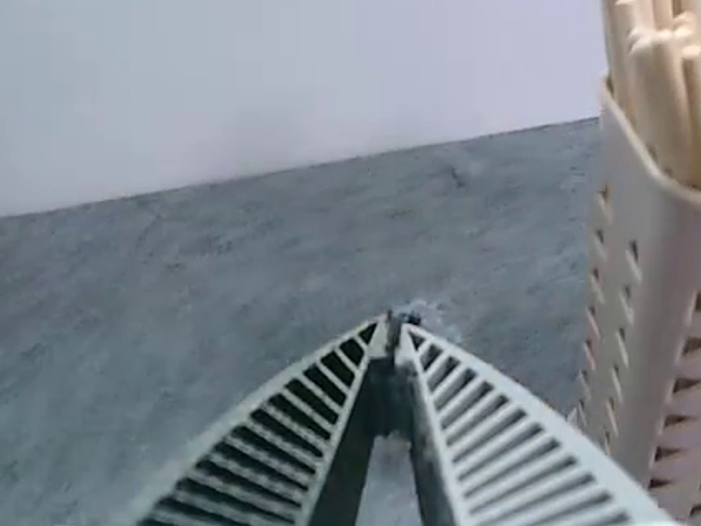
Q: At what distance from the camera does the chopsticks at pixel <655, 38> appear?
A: 143 millimeters
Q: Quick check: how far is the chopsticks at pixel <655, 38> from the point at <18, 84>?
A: 381 millimeters
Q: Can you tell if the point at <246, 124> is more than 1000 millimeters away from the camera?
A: No
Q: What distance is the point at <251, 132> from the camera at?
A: 471 millimeters
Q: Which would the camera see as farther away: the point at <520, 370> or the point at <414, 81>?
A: The point at <414, 81>
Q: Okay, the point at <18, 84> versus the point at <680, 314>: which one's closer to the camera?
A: The point at <680, 314>
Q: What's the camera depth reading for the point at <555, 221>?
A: 423 millimeters
